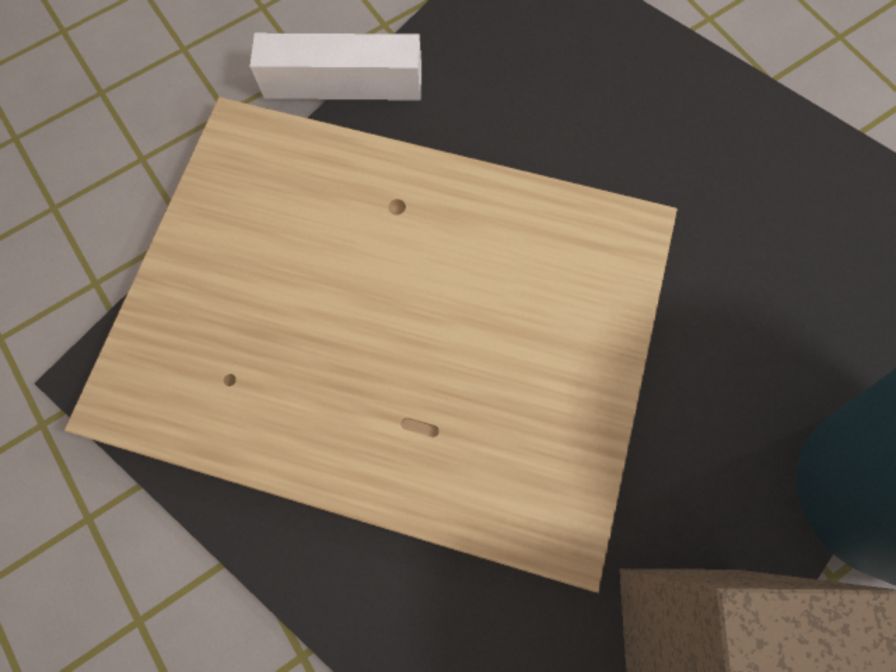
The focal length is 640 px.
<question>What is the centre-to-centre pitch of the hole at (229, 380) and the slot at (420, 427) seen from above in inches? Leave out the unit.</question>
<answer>2.9</answer>
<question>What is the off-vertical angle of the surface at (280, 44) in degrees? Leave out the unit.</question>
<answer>90</answer>
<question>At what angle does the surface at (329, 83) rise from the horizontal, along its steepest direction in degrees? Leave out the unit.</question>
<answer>90</answer>
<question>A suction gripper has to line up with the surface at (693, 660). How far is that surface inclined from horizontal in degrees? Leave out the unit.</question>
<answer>90</answer>
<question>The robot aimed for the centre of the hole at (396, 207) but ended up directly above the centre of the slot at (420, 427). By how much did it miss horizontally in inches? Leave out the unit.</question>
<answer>3.5</answer>
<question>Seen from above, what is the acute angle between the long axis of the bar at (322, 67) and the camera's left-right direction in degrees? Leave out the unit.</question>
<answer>1</answer>
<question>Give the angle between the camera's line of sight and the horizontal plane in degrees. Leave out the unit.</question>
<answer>73</answer>
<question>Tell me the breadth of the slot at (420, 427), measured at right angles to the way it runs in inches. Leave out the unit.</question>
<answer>0.2</answer>
